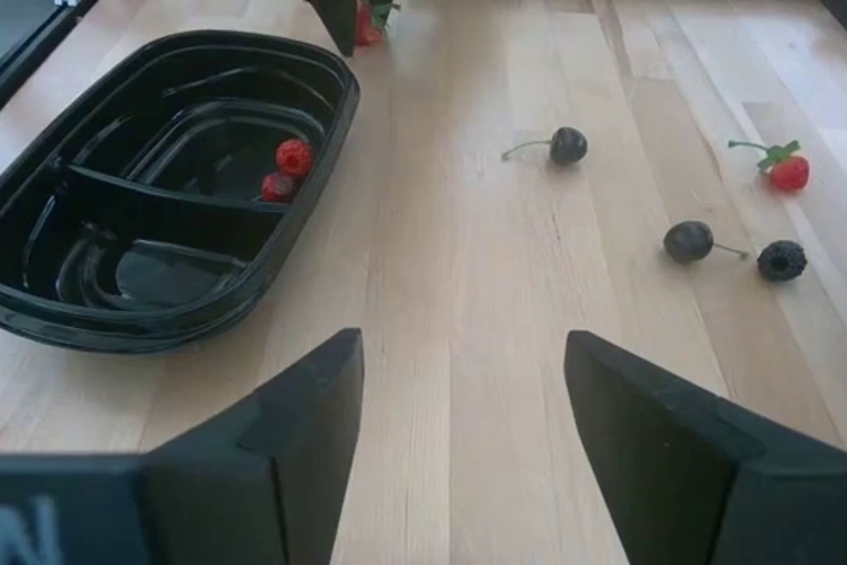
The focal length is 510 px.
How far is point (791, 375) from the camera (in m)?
0.266
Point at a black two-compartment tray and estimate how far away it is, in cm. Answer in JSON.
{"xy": [124, 242], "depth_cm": 28.4}
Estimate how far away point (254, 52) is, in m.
0.346
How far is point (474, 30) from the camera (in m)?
0.468
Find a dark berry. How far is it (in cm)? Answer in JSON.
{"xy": [783, 256], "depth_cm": 29.3}
